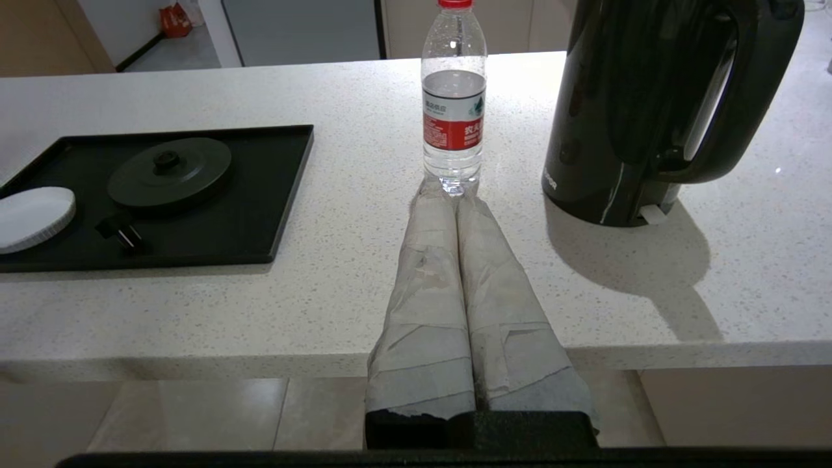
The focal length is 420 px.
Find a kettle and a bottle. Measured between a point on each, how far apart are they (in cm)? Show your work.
Kettle: pixel (649, 111), depth ≈ 32.3 cm
Bottle: pixel (453, 104), depth ≈ 38.4 cm
Difference in the image plane ≈ 15.1 cm
Depth difference = 38.4 − 32.3 = 6.1 cm
Straight-line distance = √(difference in the image plane² + depth difference²) = √(15.1² + 6.1²) = 16.3 cm
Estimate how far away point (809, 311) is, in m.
0.34
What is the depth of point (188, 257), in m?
0.39
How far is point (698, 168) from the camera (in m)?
0.30
